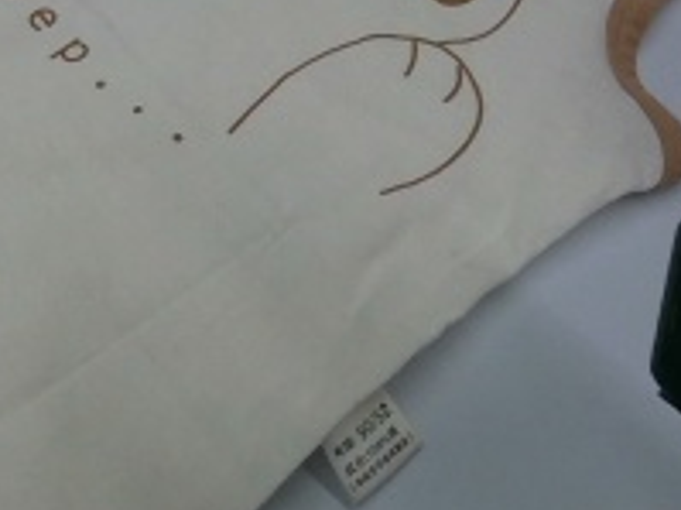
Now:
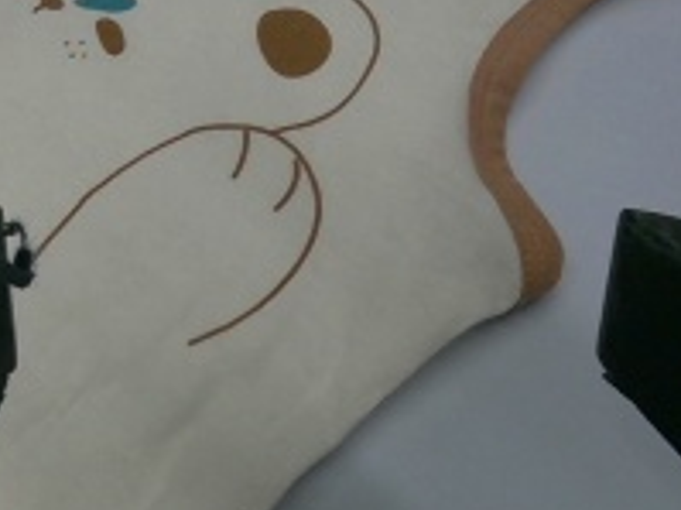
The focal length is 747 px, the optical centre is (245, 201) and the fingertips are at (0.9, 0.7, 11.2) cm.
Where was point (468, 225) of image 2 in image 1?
[615, 119]
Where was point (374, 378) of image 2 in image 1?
[542, 228]
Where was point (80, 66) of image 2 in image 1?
out of view
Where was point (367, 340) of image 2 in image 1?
[533, 201]
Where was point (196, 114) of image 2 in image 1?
[370, 26]
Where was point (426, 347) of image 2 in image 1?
[585, 208]
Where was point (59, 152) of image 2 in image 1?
[256, 43]
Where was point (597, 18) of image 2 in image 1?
out of view
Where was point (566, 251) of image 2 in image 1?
out of view
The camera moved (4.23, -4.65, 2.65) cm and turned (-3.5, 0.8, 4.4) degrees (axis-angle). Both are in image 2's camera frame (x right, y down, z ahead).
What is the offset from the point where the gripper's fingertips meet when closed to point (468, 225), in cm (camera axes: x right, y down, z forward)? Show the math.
Same point in image 1: (615, 119)
Lens distortion: small
With the camera's turn undone = (615, 119) rotated by (3.5, -0.8, -4.4) degrees = (597, 45)
Parallax in y = 45 - 225 = -180 px
Pixels from centre = 45 - 201 = -156 px
Depth = (focal length * move down - pixels from centre * move ahead) / parallax = (747 * (-4.65) - (-156) * 2.65) / (-180) = (-3473.55 - (-413.4)) / (-180) = -3060.15 / (-180) = 17.0 cm
Right of the camera = (x - centre x) * depth / focal length = (468 - 245) * 17.0 / 747 = 5.1 cm
Down from the camera = (y - centre y) * depth / focal length = (225 - 201) * 17.0 / 747 = 0.5 cm
From the fingertips = (right, down, depth) - fingertips = (5.1, 0.5, 17.0) - (0.9, 0.7, 11.2) = (4.2, -0.2, 5.8) cm
Would the fingertips close on that exact spot? no
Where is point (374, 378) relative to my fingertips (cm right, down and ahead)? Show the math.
Same point in image 1: (542, 228)
Lens distortion: small
With the camera's turn undone = (542, 228) rotated by (3.5, -0.8, -4.4) degrees = (530, 160)
Parallax in y = 160 - 378 = -218 px
Pixels from centre = 160 - 201 = -41 px
Depth = (focal length * move down - pixels from centre * move ahead) / parallax = (747 * (-4.65) - (-41) * 2.65) / (-218) = (-3473.55 - (-108.65)) / (-218) = -3364.9 / (-218) = 15.4 cm
Right of the camera = (x - centre x) * depth / focal length = (374 - 245) * 15.4 / 747 = 2.7 cm
Down from the camera = (y - centre y) * depth / focal length = (378 - 201) * 15.4 / 747 = 3.6 cm
From the fingertips = (right, down, depth) - fingertips = (2.7, 3.6, 15.4) - (0.9, 0.7, 11.2) = (1.8, 2.9, 4.2) cm
Would the fingertips close on that exact spot? no
